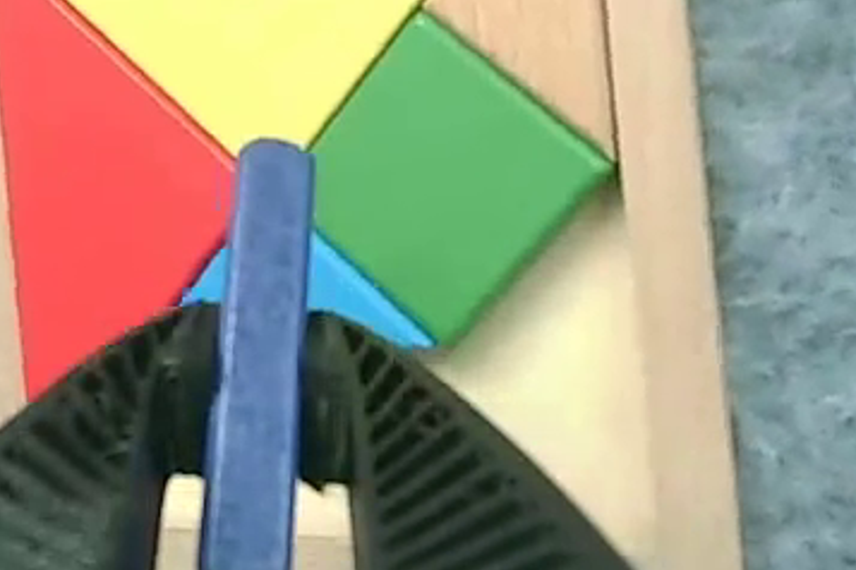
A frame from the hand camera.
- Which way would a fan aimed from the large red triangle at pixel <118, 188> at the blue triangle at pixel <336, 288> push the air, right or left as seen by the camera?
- right
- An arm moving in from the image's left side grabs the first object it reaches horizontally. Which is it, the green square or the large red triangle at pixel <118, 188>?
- the large red triangle
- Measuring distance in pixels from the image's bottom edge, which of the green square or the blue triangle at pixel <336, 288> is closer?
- the blue triangle
